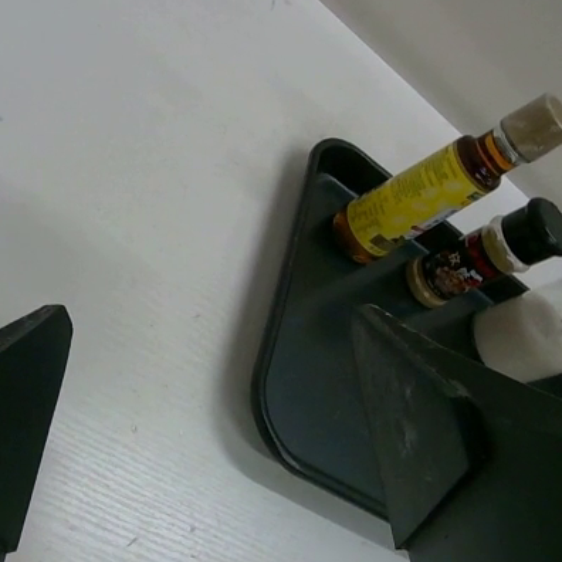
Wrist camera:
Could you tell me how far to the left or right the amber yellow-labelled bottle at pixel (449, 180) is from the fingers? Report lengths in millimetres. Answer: 133 mm right
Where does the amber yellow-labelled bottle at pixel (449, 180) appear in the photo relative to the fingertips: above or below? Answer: above
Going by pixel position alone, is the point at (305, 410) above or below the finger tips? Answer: below
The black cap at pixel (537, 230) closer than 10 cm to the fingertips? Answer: no
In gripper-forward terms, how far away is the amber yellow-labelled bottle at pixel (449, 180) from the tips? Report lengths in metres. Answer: 0.152 m
